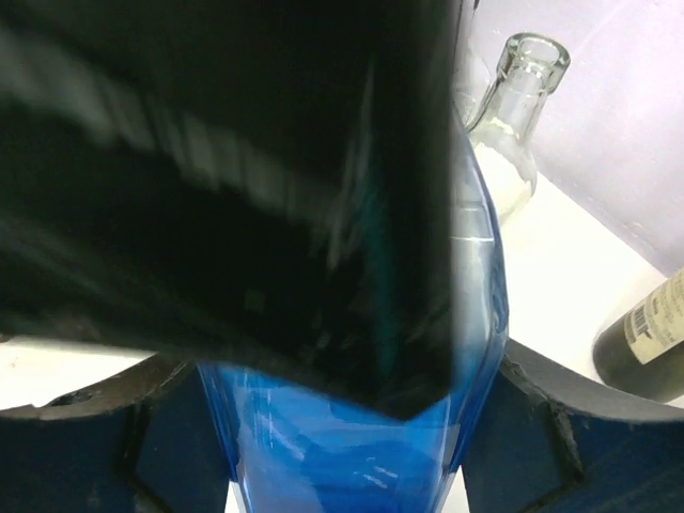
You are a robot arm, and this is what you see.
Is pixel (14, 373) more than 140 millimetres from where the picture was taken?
Yes.
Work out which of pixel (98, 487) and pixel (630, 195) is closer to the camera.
Pixel (98, 487).
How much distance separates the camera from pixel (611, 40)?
451 millimetres.
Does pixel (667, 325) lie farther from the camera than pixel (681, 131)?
No.
